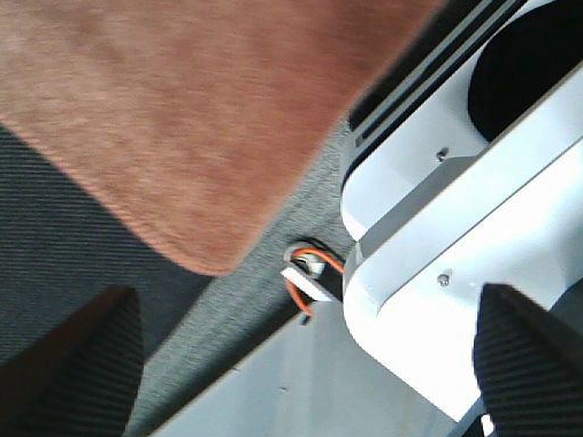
<question>For the point at (58, 113) and the point at (58, 257), which is farther from the camera?</question>
<answer>point at (58, 257)</answer>
<question>Does the camera see the point at (435, 124) at a greater distance than the point at (270, 236)?</question>
<answer>No</answer>
<question>Quick one: the point at (121, 375) or the point at (542, 175), which is farther out from the camera?</question>
<answer>point at (542, 175)</answer>
<question>Tell me the distance from the viewpoint to the point at (564, 401). Measure in millimetres. No need to be exact. Leave out the unit.</question>
<answer>87</answer>
<question>Distance from the point at (58, 113) to the point at (564, 401) (millimetres)? No need to be exact. Leave out the unit.</question>
<answer>167</answer>
